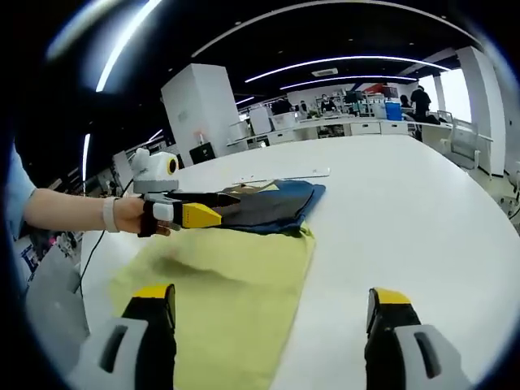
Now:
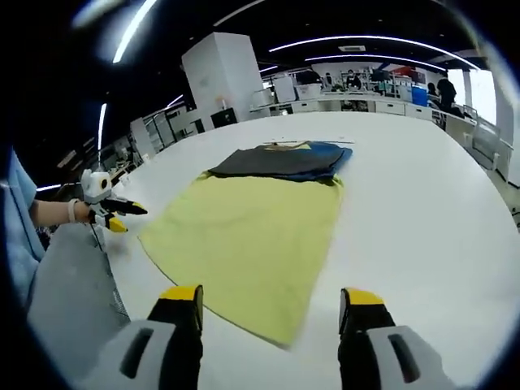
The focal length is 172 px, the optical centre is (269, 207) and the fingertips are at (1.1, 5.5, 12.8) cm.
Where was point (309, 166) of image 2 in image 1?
[274, 215]
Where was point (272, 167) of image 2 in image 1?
[236, 217]
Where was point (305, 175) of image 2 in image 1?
[269, 227]
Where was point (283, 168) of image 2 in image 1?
[247, 218]
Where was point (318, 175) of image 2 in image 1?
[284, 226]
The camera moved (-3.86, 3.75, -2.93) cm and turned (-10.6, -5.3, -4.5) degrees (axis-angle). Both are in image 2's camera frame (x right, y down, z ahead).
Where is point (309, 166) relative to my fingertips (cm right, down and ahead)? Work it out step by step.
Match in image 1: (274, 215)
Lens distortion: too large to triangulate
Depth ≈ 29.9 cm
Right of the camera ≈ 7.4 cm
Down from the camera ≈ -7.3 cm
Offset = (right, down, depth) − fingertips = (7.4, -7.3, 29.9) − (1.1, 5.5, 12.8) = (6.3, -12.8, 17.1) cm
Would the fingertips close on that exact spot? no
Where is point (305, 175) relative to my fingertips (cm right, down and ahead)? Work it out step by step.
Match in image 1: (269, 227)
Lens distortion: small
With the camera's turn undone = (269, 227) rotated by (10.6, 5.3, 4.5) degrees = (285, 196)
Disparity in y = 196 − 175 = 21 px
Pixels from centre = 196 − 207 = -11 px
Depth = (focal length × move down − pixels from centre × move ahead) ÷ disparity = (172 × 3.75 − (-11) × (-2.93)) ÷ 21 = (645 − 32.23) ÷ 21 = 612.77 ÷ 21 = 29.2 cm
Right of the camera ≈ 6.3 cm
Down from the camera ≈ -5.5 cm
Offset = (right, down, depth) − fingertips = (6.3, -5.5, 29.2) − (1.1, 5.5, 12.8) = (5.2, -11.0, 16.4) cm
Would the fingertips close on that exact spot? no
